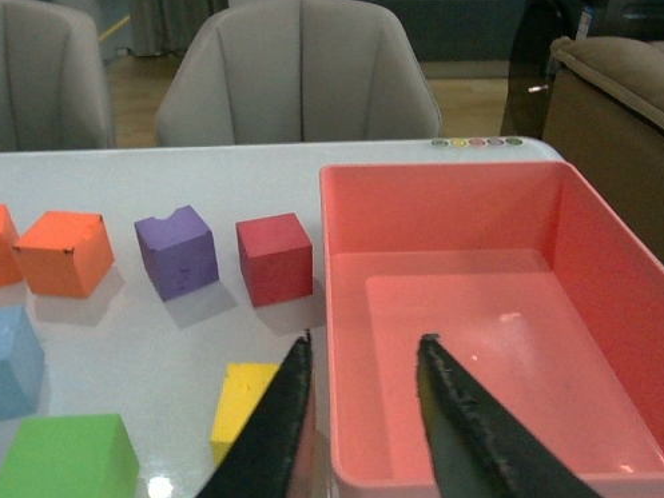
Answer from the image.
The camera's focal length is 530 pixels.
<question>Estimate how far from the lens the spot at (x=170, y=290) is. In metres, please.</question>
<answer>0.508 m.</answer>
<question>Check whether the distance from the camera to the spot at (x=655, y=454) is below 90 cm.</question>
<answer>Yes.</answer>
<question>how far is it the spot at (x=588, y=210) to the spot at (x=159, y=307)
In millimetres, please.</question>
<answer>407 mm.</answer>
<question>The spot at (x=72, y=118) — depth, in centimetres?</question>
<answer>89.9 cm.</answer>
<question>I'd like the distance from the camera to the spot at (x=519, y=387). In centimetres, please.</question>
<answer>43.5 cm.</answer>
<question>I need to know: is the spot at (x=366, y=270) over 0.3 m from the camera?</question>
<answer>Yes.</answer>
